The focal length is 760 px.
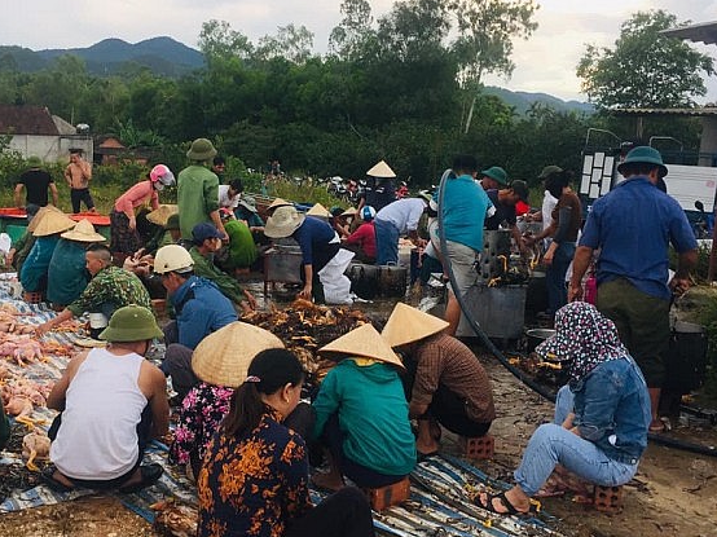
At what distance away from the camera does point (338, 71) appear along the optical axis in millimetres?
37263

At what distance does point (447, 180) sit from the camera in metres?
7.26

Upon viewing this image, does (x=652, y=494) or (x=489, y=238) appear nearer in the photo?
(x=652, y=494)

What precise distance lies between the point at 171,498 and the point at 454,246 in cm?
392

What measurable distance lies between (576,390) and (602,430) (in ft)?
0.81

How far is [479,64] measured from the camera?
1426 inches

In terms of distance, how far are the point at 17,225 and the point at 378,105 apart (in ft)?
81.9

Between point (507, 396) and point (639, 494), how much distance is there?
1.83 m

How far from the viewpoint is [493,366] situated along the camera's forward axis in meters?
7.21

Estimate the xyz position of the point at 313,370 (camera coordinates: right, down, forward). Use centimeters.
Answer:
(-35, 79, 583)

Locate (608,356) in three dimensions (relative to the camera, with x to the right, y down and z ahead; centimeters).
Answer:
(133, 47, 413)

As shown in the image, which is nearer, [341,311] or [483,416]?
[483,416]

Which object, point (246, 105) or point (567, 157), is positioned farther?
point (246, 105)

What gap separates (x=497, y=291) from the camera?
740 centimetres

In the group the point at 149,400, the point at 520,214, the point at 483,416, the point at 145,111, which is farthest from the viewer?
the point at 145,111

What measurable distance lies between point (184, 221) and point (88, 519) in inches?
200

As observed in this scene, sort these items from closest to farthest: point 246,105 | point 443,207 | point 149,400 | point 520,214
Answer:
point 149,400 < point 443,207 < point 520,214 < point 246,105

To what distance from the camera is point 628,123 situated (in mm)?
27253

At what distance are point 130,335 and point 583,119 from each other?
2729cm

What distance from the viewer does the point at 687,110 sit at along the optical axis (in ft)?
70.1

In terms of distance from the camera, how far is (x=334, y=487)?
4.42 meters

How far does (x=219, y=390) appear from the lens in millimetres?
4189

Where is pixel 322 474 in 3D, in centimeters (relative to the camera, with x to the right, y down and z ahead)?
(-21, 123, 451)
